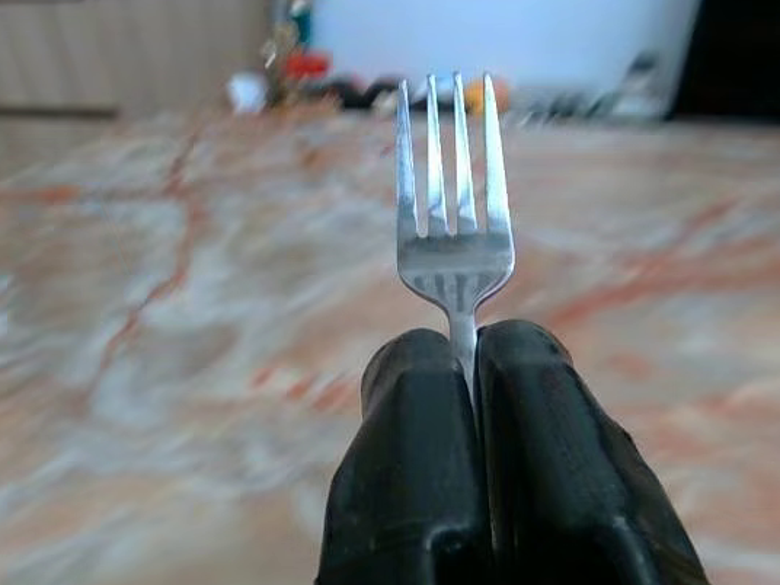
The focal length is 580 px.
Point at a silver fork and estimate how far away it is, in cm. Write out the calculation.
Location: (459, 268)
Endpoints: (397, 238), (511, 236)
Size in the image = sqrt((511 - 397)**2 + (238 - 236)**2) = 114 px
Physical size ~ 2.3 cm
Distance = focal length * physical size / size in the image = 580 * 2.3 / 114 = 11.7 cm
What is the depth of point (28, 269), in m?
0.433
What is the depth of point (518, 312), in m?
0.364
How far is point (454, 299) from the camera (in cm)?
11.3
